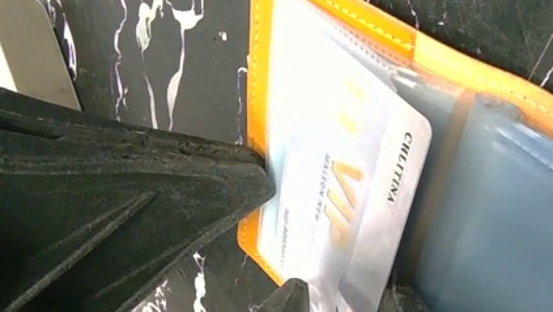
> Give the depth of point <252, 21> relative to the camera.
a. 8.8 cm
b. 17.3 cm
b.
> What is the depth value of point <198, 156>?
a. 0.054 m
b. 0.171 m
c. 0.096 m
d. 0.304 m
b.
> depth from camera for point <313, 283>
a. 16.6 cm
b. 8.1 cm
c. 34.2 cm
a.
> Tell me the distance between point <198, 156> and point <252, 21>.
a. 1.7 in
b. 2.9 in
a.
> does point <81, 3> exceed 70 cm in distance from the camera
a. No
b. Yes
a.
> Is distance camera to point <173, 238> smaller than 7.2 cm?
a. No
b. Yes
a.
